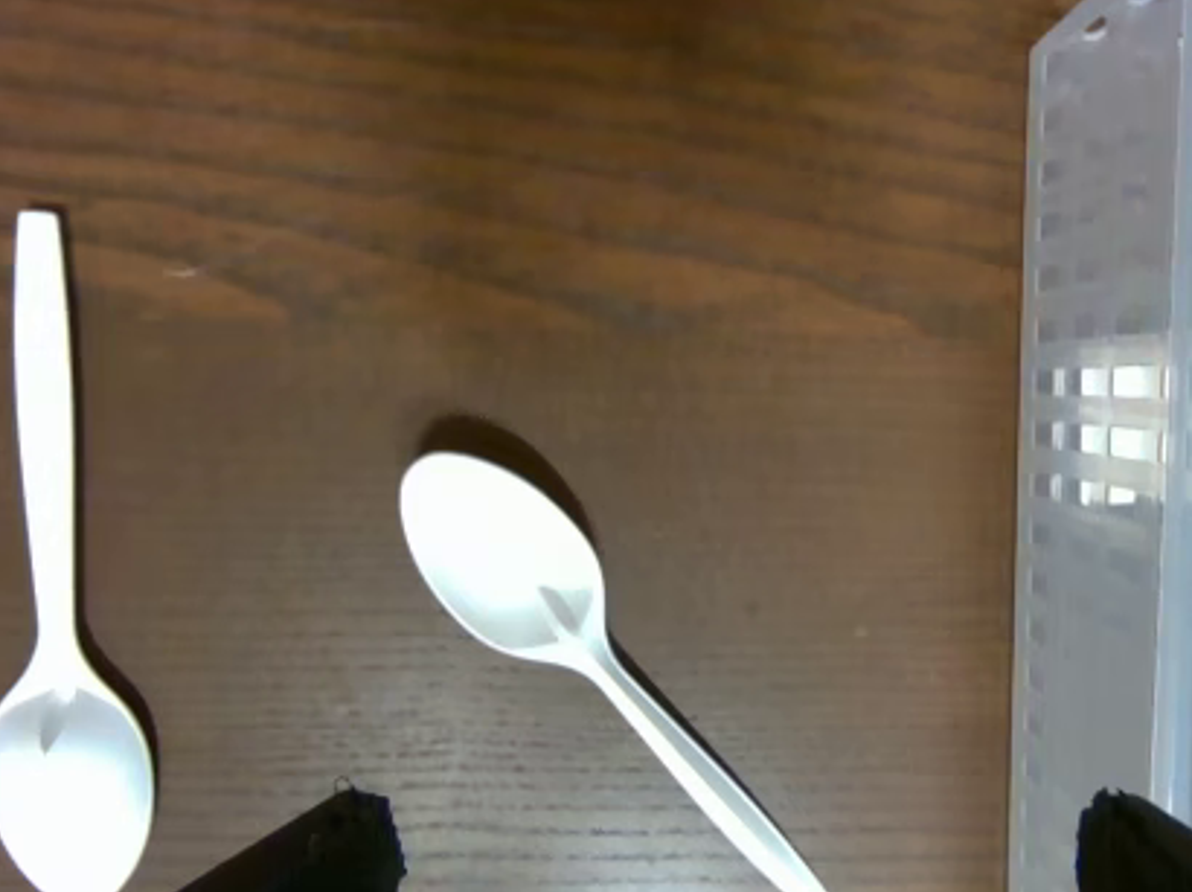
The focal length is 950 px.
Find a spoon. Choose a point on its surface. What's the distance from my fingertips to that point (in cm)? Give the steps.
Where the fingertips would meet: pixel (718, 845), depth ~ 9.5 cm
Spoon: pixel (504, 553), depth ~ 23.8 cm
Forward = object depth - fingertip depth = 23.8 - 9.5 = 14.3 cm
Right of the fingertips ~ -5.6 cm
Down from the fingertips ~ -2.3 cm
Straight-line distance = sqrt(forward**2 + right**2 + down**2) = sqrt(14.3**2 + (-5.6)**2 + (-2.3)**2) = 15.5 cm
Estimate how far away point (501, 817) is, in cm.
25.6
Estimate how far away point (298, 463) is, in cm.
23.5
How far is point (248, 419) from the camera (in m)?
0.232
